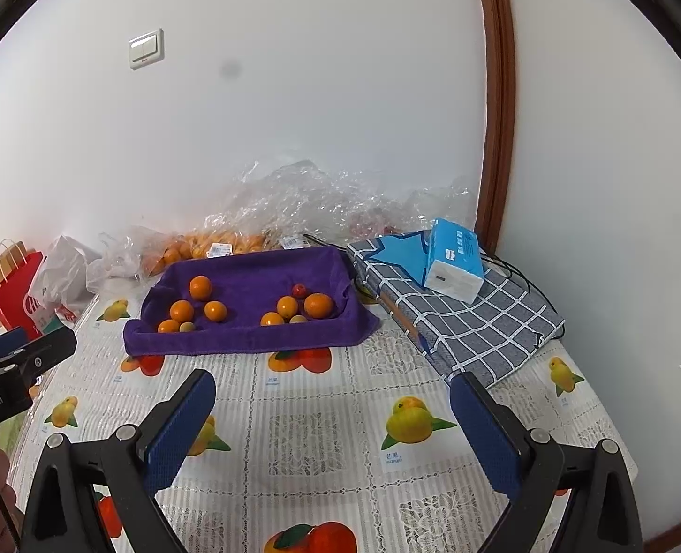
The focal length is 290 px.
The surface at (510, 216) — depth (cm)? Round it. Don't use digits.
Sixty-three centimetres

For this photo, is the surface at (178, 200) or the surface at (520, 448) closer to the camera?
The surface at (520, 448)

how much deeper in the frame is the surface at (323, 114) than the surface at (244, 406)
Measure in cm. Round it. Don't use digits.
Twenty-five centimetres

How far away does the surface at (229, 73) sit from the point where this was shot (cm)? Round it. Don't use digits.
Forty-seven centimetres

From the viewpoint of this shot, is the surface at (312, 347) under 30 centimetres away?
No

